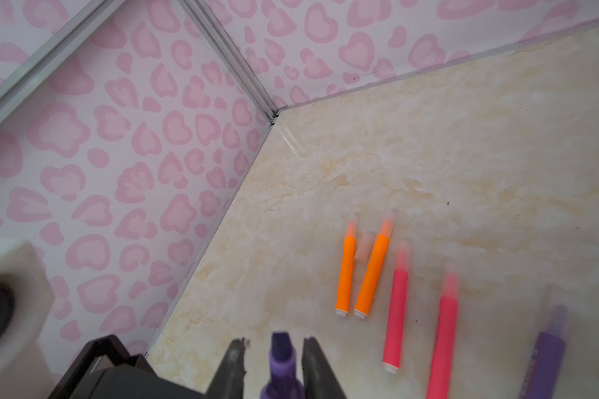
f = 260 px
how far left or right do the fingers have to go to be in line with the orange pens
Report lengths in cm.
9.6 to the right

Check the distance from my fingertips to the held purple pen. Report lengths in cm. Just the number.
1.9

The orange pens: still ahead of the fingertips after they advance 8.6 cm in the direction they face?
yes

